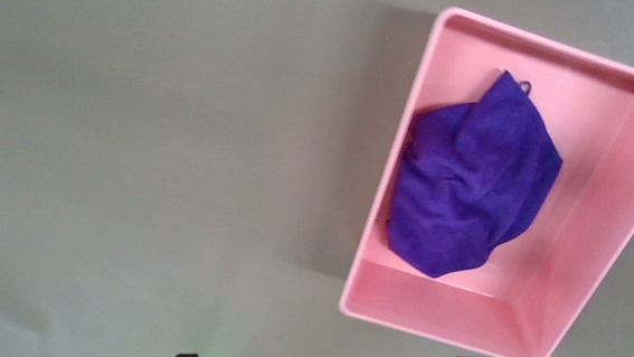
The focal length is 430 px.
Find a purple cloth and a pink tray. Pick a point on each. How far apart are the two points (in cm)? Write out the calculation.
Purple cloth: at (481, 161), depth ≈ 46.4 cm
Pink tray: at (624, 124), depth ≈ 45.6 cm
Gap across the image ≈ 15.6 cm
Depth gap = 46.4 − 45.6 = 0.8 cm
Straight-line distance = √(gap across the image² + depth gap²) = √(15.6² + 0.8²) = 15.6 cm
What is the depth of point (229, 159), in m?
0.513
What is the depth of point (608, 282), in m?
0.546
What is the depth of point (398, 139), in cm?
39.7
